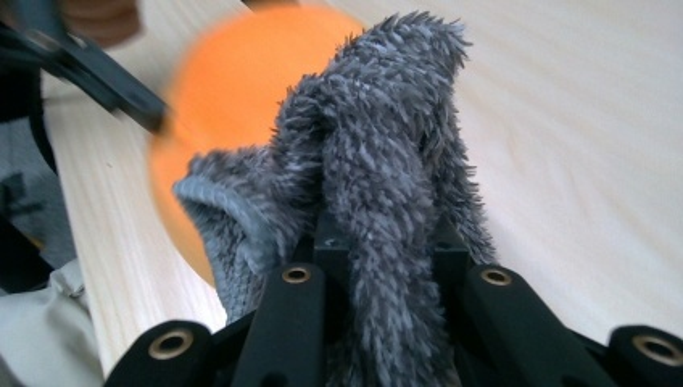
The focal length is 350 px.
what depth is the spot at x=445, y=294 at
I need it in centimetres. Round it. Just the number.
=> 7
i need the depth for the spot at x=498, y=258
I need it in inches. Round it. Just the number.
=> 7
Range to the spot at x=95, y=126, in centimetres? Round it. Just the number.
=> 27
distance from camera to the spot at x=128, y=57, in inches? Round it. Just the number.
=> 13
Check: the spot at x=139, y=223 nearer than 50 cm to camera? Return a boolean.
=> True
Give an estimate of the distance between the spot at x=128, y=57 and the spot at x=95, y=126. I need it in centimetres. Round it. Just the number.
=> 9
